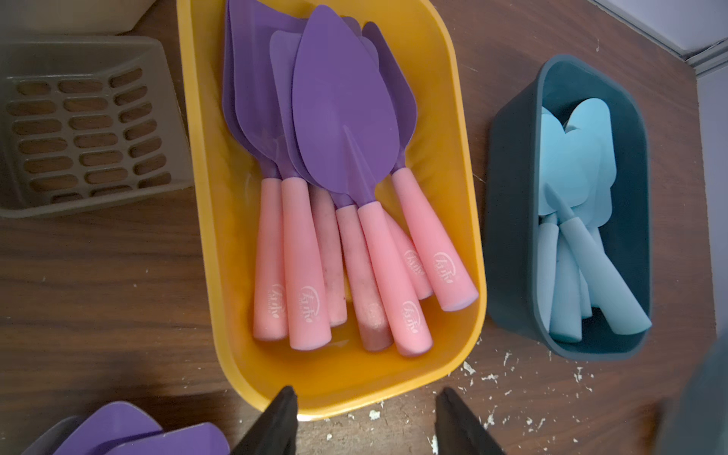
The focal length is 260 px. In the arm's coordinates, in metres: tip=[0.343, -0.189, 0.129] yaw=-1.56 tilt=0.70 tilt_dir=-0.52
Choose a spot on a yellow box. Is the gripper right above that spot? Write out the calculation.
Yellow box: at (339, 378)
Where the gripper would land: (323, 339)
Gap right in the image ≈ 0.011 m
Gap up in the image ≈ -0.023 m
Image right, in the arm's axes = (cos(yaw), sin(yaw)) = (cos(-1.56), sin(-1.56)) = (0.011, -1.000)
Image up, in the arm's axes = (-sin(yaw), cos(yaw)) = (1.000, 0.011)
Move = gap right * image right + gap up * image up = 0.011 * (0.011, -1.000) + (-0.023) * (1.000, 0.011) = (-0.023, -0.011) m
Target = tip + move = (0.343, -0.189) + (-0.023, -0.011) = (0.320, -0.200) m
Length of the move = sqrt((-0.023)^2 + (-0.011)^2) = 0.025 m
Lined up (within 0.02 m)? 0.025 >= 0.02, so no
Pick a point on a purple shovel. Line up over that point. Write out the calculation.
Purple shovel: at (451, 281)
Where the gripper would land: (323, 339)
Gap right in the image ≈ 0.080 m
Gap up in the image ≈ 0.030 m
Image right, in the arm's axes = (cos(yaw), sin(yaw)) = (cos(-1.56), sin(-1.56)) = (0.011, -1.000)
Image up, in the arm's axes = (-sin(yaw), cos(yaw)) = (1.000, 0.011)
Move = gap right * image right + gap up * image up = 0.080 * (0.011, -1.000) + 0.030 * (1.000, 0.011) = (0.031, -0.080) m
Target = tip + move = (0.343, -0.189) + (0.031, -0.080) = (0.374, -0.269) m
Length of the move = sqrt(0.031^2 + (-0.080)^2) = 0.086 m
Already lined up (within 0.02 m)? 0.086 >= 0.02, so no
